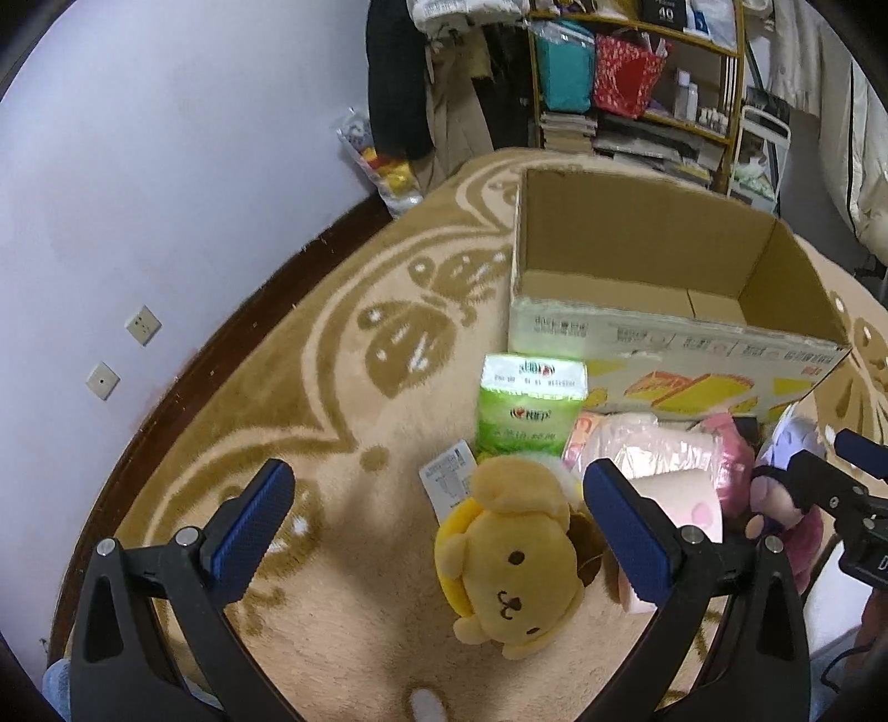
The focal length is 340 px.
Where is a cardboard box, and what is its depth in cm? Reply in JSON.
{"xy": [692, 306], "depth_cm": 25.3}
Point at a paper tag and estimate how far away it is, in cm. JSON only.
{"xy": [445, 477], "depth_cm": 20.0}
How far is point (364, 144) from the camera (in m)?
0.933
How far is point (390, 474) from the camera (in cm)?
21.8
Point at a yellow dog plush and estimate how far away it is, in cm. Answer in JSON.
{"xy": [504, 550], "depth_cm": 12.4}
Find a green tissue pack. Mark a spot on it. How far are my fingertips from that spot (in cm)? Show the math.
Where the fingertips would meet: at (438, 451), depth ≈ 13.1 cm
Green tissue pack: at (531, 399), depth ≈ 15.7 cm
Forward = object depth − fingertip depth = 15.7 − 13.1 = 2.6 cm
Right of the fingertips ≈ 4.4 cm
Down from the fingertips ≈ -1.7 cm
Straight-line distance = √(forward² + right² + down²) = √(2.6² + 4.4² + (-1.7)²) = 5.4 cm
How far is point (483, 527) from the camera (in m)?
0.131
